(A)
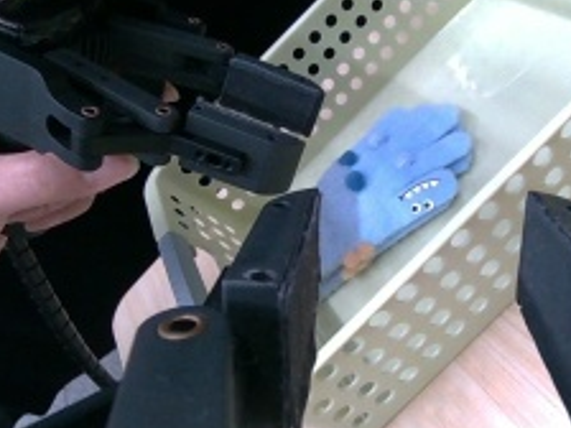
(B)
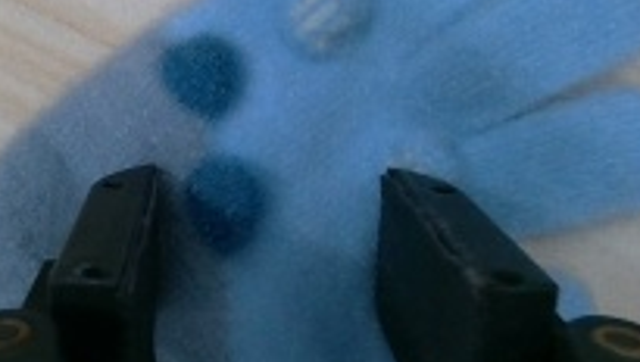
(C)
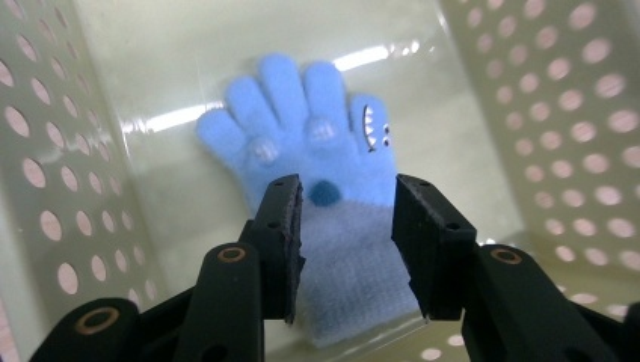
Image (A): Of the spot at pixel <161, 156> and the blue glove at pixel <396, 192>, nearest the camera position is the spot at pixel <161, 156>.
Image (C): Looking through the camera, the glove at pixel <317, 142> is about 16 centimetres away.
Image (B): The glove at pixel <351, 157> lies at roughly 10 centimetres from the camera.
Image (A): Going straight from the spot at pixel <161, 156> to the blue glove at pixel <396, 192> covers 16 centimetres.
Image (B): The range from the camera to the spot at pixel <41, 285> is 8 centimetres.
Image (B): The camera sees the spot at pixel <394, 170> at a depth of 10 centimetres.
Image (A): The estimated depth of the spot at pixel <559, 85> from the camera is 29 centimetres.
